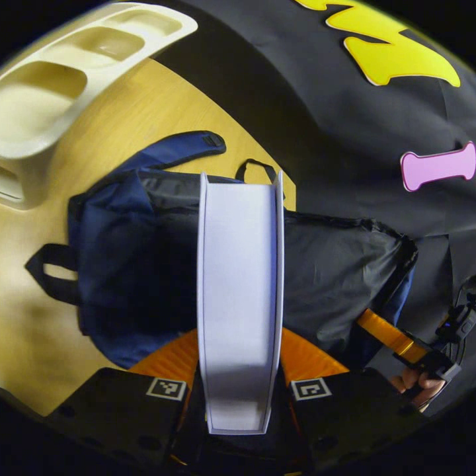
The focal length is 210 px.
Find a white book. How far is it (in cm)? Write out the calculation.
Pixel: (238, 277)
Edges: (197, 302), (282, 304)
Size in the image = √((282 - 197)² + (304 - 302)²) = 85 px
Real size ≈ 4.1 cm
Depth = focal length × real size / size in the image = 210 × 4.1 / 85 = 10.1 cm
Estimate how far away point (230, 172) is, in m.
0.388
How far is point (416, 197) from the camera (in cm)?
45.3
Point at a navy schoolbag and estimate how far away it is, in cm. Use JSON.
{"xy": [125, 264], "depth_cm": 20.8}
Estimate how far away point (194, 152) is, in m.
0.313
